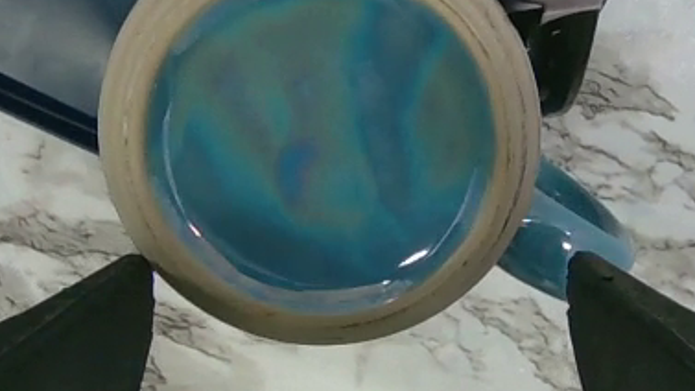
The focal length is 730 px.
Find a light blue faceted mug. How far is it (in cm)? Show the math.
Pixel: (319, 120)
Endpoints: (142, 252), (521, 46)
Size in the image = sqrt((521 - 142)^2 + (252 - 46)^2) = 431 px
Real size: about 8.1 cm
Depth = focal length * real size / size in the image = 730 * 8.1 / 431 = 13.7 cm
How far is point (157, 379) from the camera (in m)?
0.281
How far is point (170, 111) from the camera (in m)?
0.131
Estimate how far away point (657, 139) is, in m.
0.254
